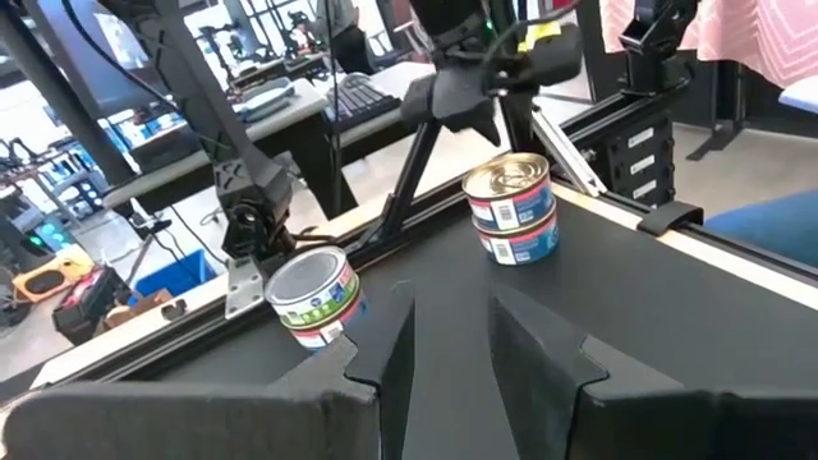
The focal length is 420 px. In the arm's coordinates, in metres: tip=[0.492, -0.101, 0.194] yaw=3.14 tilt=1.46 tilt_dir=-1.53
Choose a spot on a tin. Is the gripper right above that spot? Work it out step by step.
Tin: at (506, 185)
Going straight down, the gripper lands: below the image
Error right in the image ≈ 0.049 m
Error up in the image ≈ 0.284 m
Image right, in the arm's axes = (cos(yaw), sin(yaw)) = (cos(3.14), sin(3.14)) = (-1.000, 0.002)
Image up, in the arm's axes = (-sin(yaw), cos(yaw)) = (-0.002, -1.000)
Move = error right × image right + error up × image up = 0.049 × (-1.000, 0.002) + 0.284 × (-0.002, -1.000) = (-0.050, -0.284) m
Target = tip + move = (0.492, -0.101) + (-0.050, -0.284) = (0.442, -0.385) m
Length of the move = √((-0.050)² + (-0.284)²) = 0.288 m
Lined up (within 0.02 m)? 0.288 ≥ 0.02, so no
